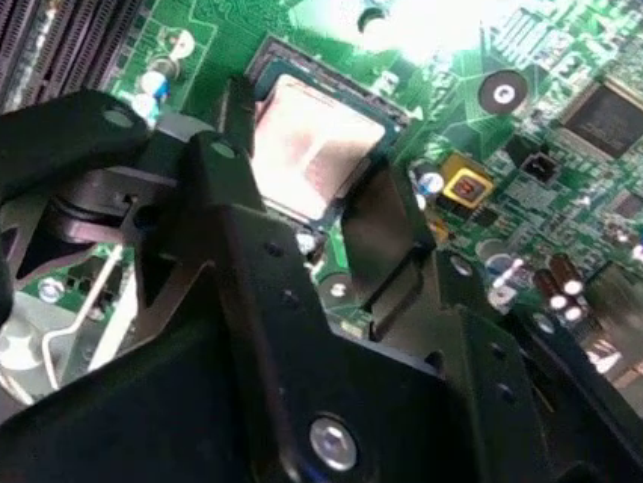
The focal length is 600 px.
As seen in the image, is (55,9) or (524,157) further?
(524,157)

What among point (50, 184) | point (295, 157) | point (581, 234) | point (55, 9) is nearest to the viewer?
point (50, 184)

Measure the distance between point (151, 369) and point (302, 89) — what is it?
3.55 inches

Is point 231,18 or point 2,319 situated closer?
point 2,319

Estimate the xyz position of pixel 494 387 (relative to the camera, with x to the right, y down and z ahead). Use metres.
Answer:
(0.025, 0.021, 0.092)

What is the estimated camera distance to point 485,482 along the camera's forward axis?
0.07m

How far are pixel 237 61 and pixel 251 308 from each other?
0.08 m

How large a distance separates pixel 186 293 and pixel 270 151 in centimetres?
6.6

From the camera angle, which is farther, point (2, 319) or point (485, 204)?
point (485, 204)

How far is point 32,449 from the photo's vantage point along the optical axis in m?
0.06

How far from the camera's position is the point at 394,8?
0.14 meters

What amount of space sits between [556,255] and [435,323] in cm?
9.2

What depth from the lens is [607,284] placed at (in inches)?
7.42

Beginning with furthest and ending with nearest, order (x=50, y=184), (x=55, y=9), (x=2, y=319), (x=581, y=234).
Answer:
(x=581, y=234)
(x=55, y=9)
(x=50, y=184)
(x=2, y=319)

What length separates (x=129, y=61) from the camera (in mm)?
138

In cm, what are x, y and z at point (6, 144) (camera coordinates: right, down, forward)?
(-4.7, -1.4, 8.5)

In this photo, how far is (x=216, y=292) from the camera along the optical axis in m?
0.09

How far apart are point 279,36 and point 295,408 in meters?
0.10

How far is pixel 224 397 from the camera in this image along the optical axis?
7.2 centimetres

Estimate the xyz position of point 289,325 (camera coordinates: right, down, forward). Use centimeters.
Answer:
(-0.4, 1.1, 7.8)

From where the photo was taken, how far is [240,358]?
0.07m

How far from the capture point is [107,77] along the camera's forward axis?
138 millimetres
